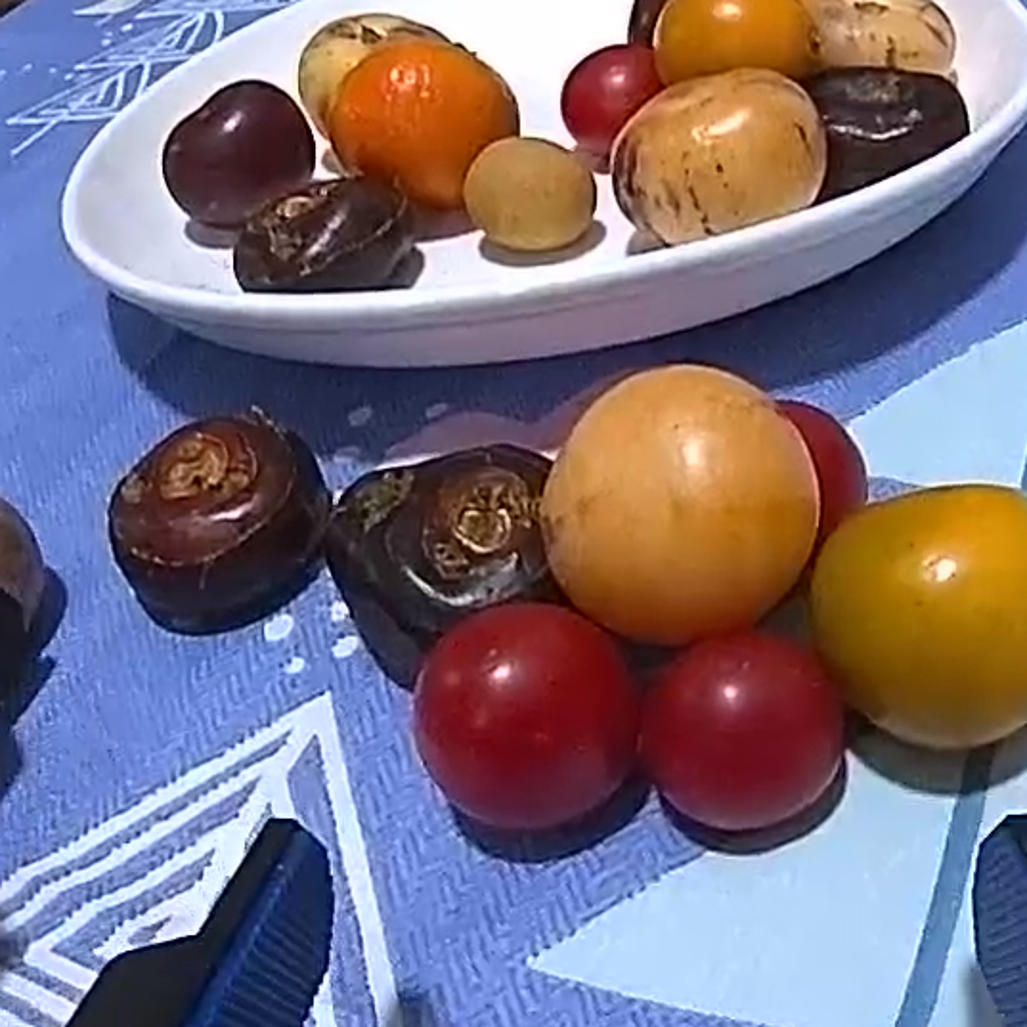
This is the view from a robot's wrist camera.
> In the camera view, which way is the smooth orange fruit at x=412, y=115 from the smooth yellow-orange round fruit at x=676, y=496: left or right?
Left
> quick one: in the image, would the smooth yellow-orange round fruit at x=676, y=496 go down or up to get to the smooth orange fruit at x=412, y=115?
Up
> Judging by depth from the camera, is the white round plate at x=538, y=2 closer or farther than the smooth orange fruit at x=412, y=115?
Farther
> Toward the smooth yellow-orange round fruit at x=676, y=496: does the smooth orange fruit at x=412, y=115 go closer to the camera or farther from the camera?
Closer
